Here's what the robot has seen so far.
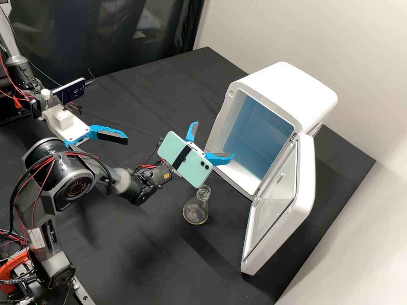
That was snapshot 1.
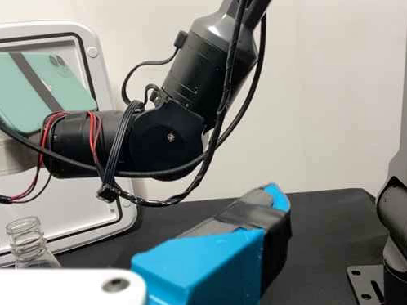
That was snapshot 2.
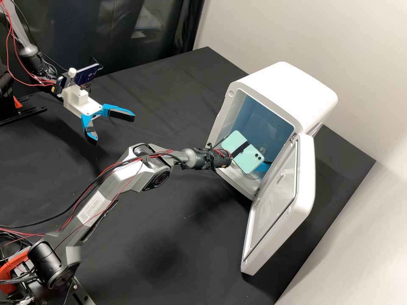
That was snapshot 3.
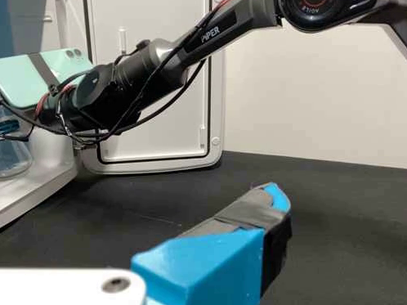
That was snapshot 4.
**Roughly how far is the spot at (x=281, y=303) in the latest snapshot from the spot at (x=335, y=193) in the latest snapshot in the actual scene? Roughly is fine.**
32 cm

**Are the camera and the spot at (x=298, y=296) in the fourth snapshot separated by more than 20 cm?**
yep

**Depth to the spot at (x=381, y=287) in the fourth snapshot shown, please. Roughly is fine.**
40 cm

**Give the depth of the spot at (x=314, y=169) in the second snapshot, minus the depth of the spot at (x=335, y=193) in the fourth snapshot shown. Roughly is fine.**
10 cm

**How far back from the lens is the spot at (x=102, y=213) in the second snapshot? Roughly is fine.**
66 cm

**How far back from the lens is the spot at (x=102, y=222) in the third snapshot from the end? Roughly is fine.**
66 cm

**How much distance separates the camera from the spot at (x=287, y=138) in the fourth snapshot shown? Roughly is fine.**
83 cm

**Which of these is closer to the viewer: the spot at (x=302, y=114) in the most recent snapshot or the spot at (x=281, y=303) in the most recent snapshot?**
the spot at (x=281, y=303) in the most recent snapshot

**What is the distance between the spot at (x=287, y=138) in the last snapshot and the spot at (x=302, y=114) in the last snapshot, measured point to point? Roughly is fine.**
6 cm

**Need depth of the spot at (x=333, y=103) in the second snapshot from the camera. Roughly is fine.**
71 cm

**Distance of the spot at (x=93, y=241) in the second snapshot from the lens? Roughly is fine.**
66 cm

